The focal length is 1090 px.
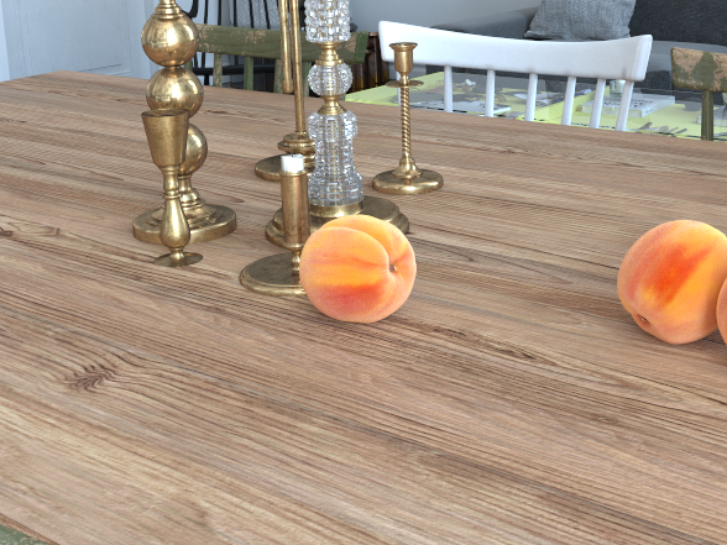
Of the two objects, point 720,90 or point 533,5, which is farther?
point 533,5

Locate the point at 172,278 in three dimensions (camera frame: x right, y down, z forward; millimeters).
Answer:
(-164, 4, 952)

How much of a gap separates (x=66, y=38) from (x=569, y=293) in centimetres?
519

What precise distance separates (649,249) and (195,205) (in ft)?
1.59

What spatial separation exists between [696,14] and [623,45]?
3.48m

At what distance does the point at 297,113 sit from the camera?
1279mm

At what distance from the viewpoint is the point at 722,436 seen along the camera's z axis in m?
0.64

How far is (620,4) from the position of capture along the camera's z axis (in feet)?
15.2

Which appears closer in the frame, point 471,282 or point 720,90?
point 471,282

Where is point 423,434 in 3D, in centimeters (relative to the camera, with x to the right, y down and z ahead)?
(4, 10, 66)

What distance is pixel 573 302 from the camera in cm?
86

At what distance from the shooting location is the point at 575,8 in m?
4.68

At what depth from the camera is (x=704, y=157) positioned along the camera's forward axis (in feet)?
4.15

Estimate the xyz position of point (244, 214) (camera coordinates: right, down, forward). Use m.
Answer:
(-0.12, -0.06, 1.14)

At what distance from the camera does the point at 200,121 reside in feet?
5.29

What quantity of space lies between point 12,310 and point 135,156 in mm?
557

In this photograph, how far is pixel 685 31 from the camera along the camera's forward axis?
4670 millimetres

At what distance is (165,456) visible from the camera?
25.5 inches

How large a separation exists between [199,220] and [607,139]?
58 cm

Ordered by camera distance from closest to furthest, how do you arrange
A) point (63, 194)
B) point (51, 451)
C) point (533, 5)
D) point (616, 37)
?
point (51, 451)
point (63, 194)
point (616, 37)
point (533, 5)

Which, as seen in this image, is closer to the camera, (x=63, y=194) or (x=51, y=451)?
(x=51, y=451)

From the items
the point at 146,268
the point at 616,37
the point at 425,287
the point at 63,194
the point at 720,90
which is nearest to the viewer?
the point at 425,287

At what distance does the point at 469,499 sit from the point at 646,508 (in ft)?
0.30
